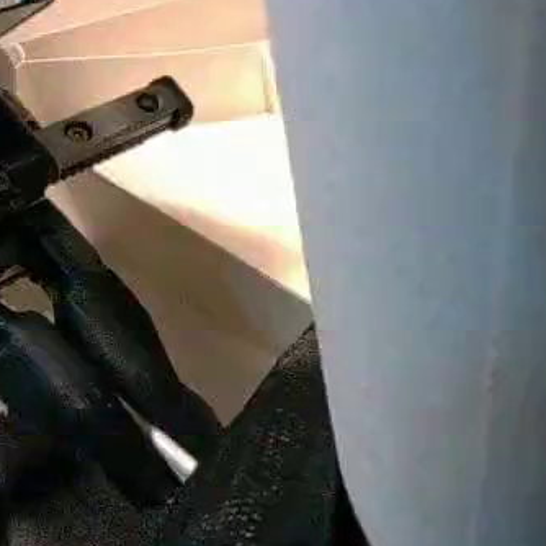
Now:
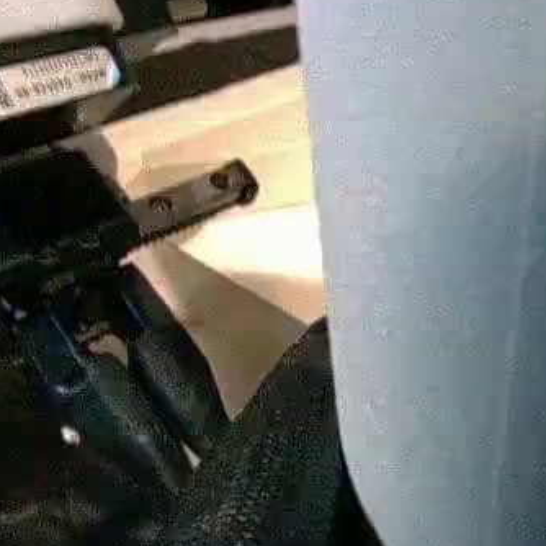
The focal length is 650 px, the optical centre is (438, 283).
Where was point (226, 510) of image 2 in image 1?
on the gripper
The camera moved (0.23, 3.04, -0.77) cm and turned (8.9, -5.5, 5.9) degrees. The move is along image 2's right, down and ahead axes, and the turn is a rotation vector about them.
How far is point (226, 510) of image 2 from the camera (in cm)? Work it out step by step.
Match in image 1: it moves with the camera, so can't triangulate
Estimated depth ≈ 6.5 cm
